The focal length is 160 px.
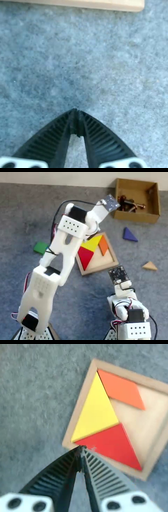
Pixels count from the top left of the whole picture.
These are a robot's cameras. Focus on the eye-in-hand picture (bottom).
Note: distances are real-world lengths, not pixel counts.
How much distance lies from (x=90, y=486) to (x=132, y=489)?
0.023 m

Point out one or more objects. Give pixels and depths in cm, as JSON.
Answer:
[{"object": "red triangle", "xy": [112, 444], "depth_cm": 20.5}, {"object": "tray", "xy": [165, 435], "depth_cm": 19.8}, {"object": "yellow triangle", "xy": [94, 416], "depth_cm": 20.4}, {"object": "orange parallelogram", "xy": [121, 389], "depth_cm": 19.5}]

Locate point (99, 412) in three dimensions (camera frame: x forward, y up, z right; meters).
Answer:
(0.202, 0.020, 0.020)

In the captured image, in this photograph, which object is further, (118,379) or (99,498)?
(118,379)

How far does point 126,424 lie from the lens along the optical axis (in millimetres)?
205

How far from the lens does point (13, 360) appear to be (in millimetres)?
224

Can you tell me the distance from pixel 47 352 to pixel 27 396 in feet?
0.220

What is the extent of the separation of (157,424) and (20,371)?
0.198 meters

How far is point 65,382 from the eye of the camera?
21.4 centimetres

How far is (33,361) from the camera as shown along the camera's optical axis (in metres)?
0.218

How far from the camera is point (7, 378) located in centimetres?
22.9

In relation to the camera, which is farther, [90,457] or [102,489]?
[90,457]

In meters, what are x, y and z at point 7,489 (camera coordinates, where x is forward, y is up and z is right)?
(0.258, -0.100, -0.124)

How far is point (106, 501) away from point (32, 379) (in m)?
0.198

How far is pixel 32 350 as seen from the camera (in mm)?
216

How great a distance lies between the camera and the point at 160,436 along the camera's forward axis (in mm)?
199

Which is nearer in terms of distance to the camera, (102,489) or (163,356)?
(102,489)

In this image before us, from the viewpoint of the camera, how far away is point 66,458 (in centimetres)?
11.2
